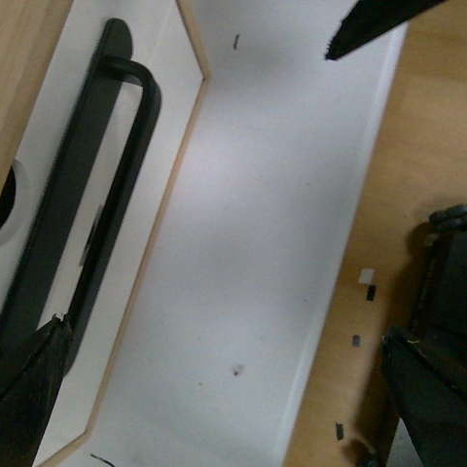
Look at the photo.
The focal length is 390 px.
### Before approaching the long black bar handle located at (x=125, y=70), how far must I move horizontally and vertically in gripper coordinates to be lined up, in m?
Left: 0.038 m, up: 0.046 m

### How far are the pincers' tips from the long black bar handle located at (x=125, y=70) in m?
Roughly 0.140 m

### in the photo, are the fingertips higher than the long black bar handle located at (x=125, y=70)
No

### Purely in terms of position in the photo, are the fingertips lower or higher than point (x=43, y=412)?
Higher

